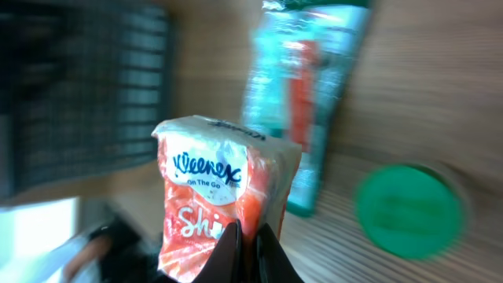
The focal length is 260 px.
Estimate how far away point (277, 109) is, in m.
0.316
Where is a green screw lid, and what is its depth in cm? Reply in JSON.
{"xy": [411, 215], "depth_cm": 17.3}
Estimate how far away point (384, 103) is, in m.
0.261
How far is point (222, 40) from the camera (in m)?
0.443
